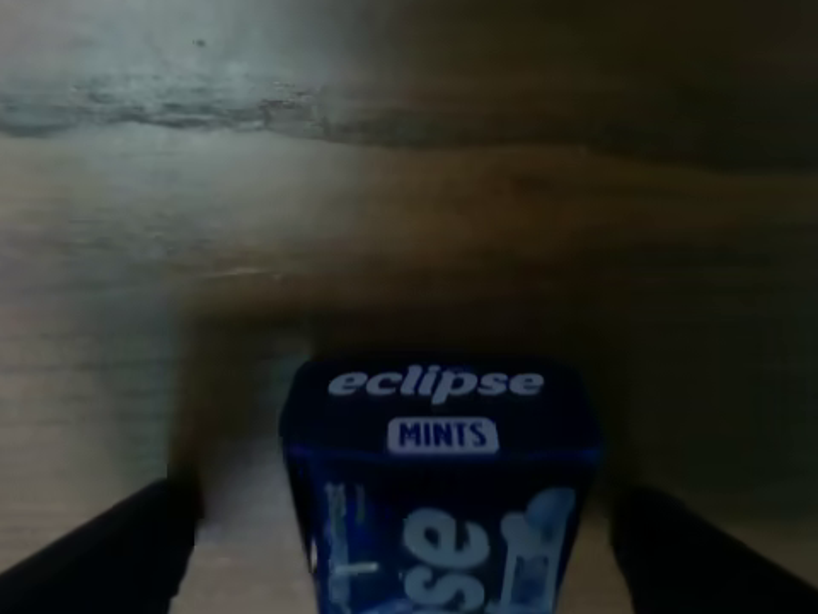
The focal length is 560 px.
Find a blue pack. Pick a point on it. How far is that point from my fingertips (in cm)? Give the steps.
Where the fingertips would meet: at (411, 484), depth ≈ 9.9 cm
Blue pack: at (443, 444), depth ≈ 6.6 cm
Ahead = object depth - fingertip depth = 6.6 - 9.9 = -3.3 cm
Right of the fingertips ≈ 0.4 cm
Down from the fingertips ≈ -1.5 cm
Distance = √(ahead² + right² + down²) = √((-3.3)² + 0.4² + (-1.5)²) = 3.6 cm
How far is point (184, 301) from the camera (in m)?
0.08
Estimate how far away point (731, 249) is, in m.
0.08
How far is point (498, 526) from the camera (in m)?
0.07
